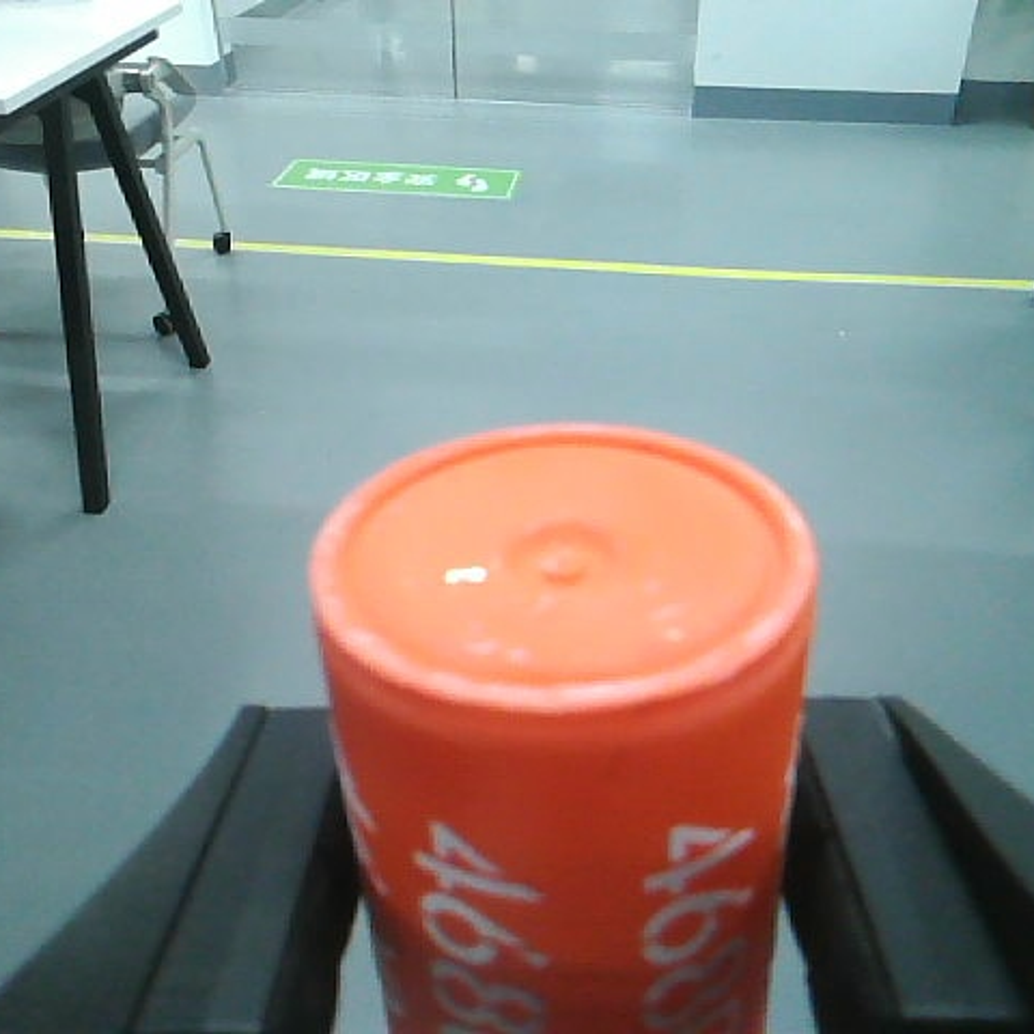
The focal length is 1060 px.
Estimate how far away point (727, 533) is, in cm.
8.9
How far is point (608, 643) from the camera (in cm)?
7.8
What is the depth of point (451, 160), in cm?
359.3
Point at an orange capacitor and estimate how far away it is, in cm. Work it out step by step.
Location: (565, 612)
Opposite edges: (334, 729), (798, 729)
Size in the image = 798 - 334 = 464 px
Actual size ~ 3.6 cm
Distance from the camera = focal length * actual size / size in the image = 1060 * 3.6 / 464 = 8.2 cm
